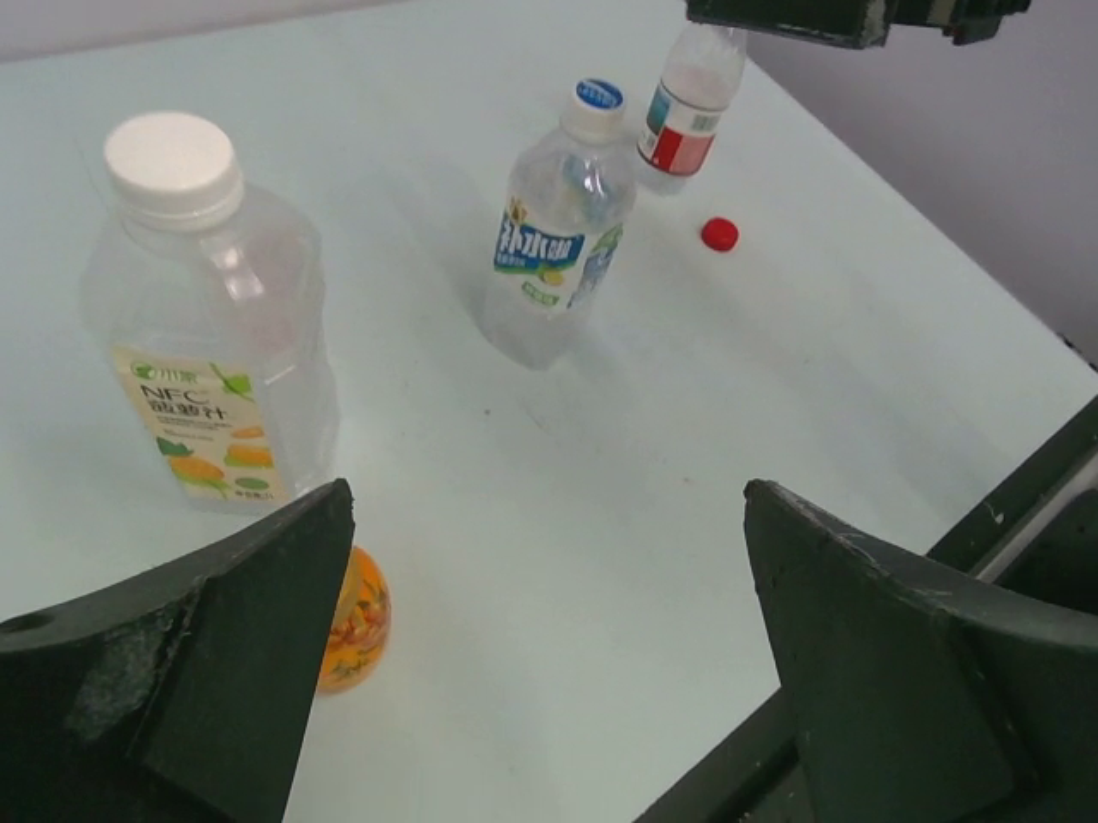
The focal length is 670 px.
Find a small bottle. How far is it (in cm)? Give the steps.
Position in the image: (573, 184)
Endpoints: (506, 201), (618, 243)
Apparent span = √((618 - 506)² + (243 - 201)²) = 120 px
Actual span ≈ 7.0 cm
Distance = focal length · actual span / apparent span = 670 · 7.0 / 120 = 39.1 cm
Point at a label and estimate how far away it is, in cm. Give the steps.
Position in the image: (680, 129)
Endpoints: (661, 168), (689, 105)
Apparent span = √((689 - 661)² + (168 - 105)²) = 69 px
Actual span ≈ 5.6 cm
Distance = focal length · actual span / apparent span = 670 · 5.6 / 69 = 54.4 cm
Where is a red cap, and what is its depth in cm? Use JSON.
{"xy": [717, 232], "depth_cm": 58.8}
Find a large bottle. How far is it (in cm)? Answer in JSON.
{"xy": [203, 282], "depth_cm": 23.9}
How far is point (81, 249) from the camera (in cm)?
45.3
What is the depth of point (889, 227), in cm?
66.4
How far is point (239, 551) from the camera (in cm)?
10.3
